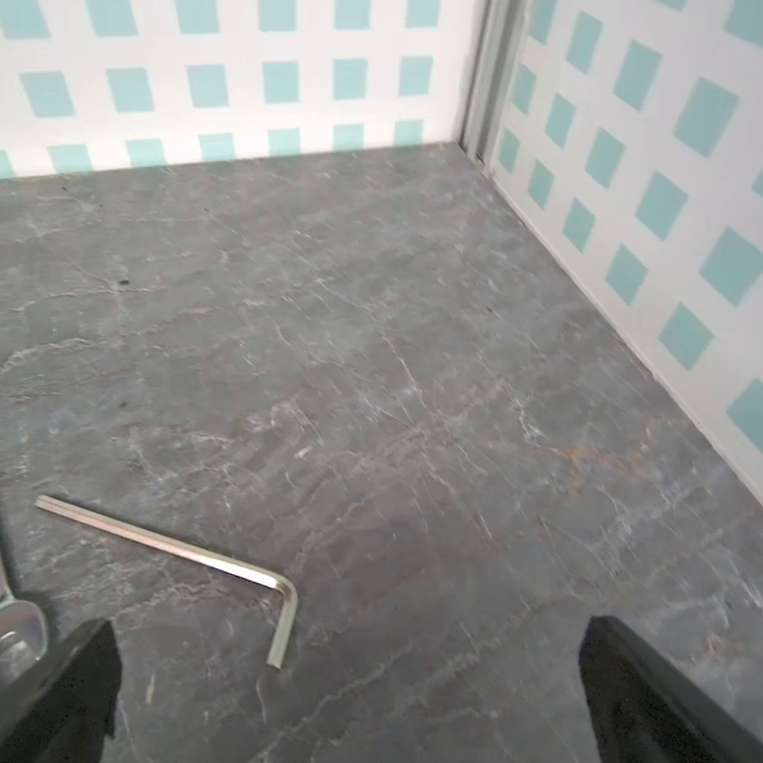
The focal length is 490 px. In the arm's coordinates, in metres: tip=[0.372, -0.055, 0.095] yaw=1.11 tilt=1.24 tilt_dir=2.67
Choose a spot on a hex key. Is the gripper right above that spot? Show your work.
Hex key: at (179, 545)
Where the gripper would land: (338, 745)
Error right in the image ≈ -0.062 m
Error up in the image ≈ 0.058 m
Image right, in the arm's axes = (cos(yaw), sin(yaw)) = (cos(1.11), sin(1.11)) = (0.445, 0.896)
Image up, in the arm's axes = (-sin(yaw), cos(yaw)) = (-0.896, 0.445)
Move = error right * image right + error up * image up = -0.062 * (0.445, 0.896) + 0.058 * (-0.896, 0.445) = (-0.080, -0.030) m
Target = tip + move = (0.372, -0.055) + (-0.080, -0.030) = (0.292, -0.085) m
Distance to move = sqrt((-0.080)^2 + (-0.030)^2) = 0.085 m
Lined up (within 0.02 m)? 0.085 >= 0.02, so no
